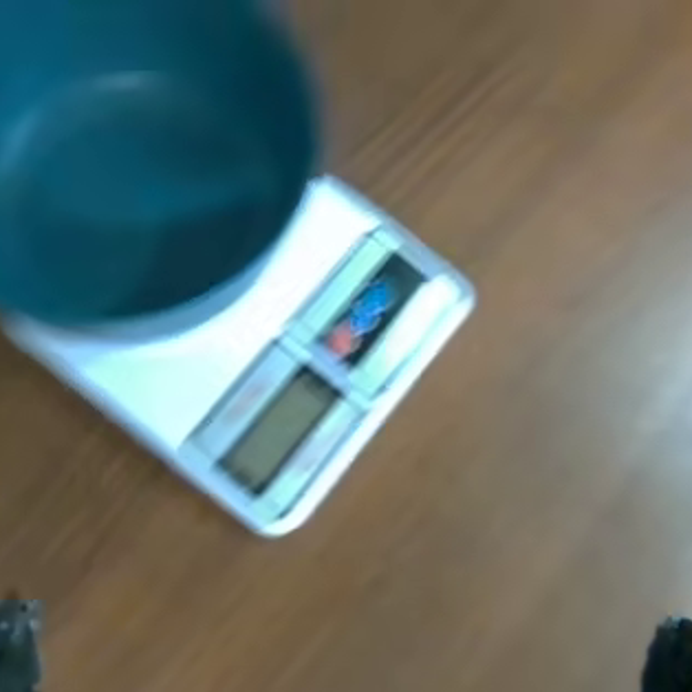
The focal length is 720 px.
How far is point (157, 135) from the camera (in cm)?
34.0
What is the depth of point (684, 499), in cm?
35.3
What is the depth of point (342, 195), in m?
0.36
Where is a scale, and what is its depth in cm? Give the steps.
Pixel: (254, 397)
Edge pixels: (142, 441), (343, 186)
Size in pixels = sqrt((343 - 142)**2 + (441 - 186)**2) = 325 px
True size ~ 15.9 cm
Depth = focal length * true size / size in pixels = 720 * 15.9 / 325 = 35.2 cm
